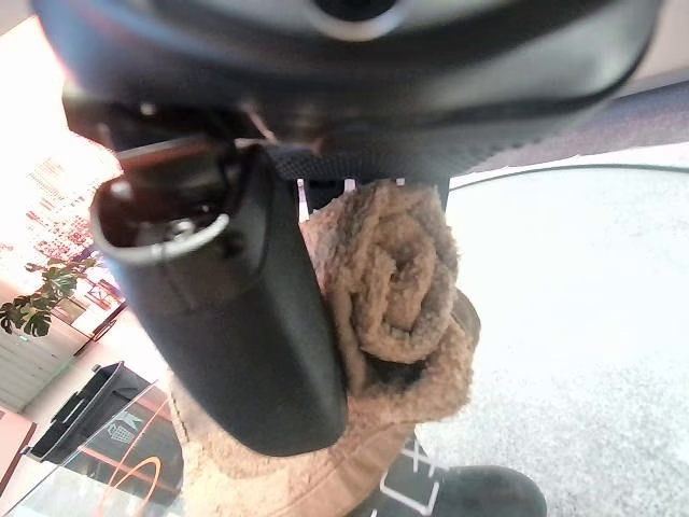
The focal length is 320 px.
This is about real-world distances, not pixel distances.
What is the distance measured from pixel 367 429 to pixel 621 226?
2.255 feet

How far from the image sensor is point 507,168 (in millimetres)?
923

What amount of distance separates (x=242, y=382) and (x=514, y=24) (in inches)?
2.92

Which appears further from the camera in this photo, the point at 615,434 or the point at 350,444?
the point at 615,434

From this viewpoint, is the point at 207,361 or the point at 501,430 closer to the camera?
the point at 207,361

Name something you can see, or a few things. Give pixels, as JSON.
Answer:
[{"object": "cloth", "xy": [394, 292]}]

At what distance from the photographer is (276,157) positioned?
6.8 cm

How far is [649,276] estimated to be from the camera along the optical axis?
0.477m

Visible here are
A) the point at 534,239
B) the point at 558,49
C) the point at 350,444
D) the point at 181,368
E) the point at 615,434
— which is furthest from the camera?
the point at 534,239

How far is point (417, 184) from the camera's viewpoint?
78 mm

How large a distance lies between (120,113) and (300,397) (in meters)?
0.063

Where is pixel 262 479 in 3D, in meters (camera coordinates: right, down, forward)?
(-0.035, 0.091, 0.140)

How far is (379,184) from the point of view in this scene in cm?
7.7

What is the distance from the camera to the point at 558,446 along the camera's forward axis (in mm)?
402

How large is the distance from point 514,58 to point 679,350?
0.536m

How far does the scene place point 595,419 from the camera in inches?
15.63

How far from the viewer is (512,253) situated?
684mm

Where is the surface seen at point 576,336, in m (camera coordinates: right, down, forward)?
(0.348, 0.102, 0.483)
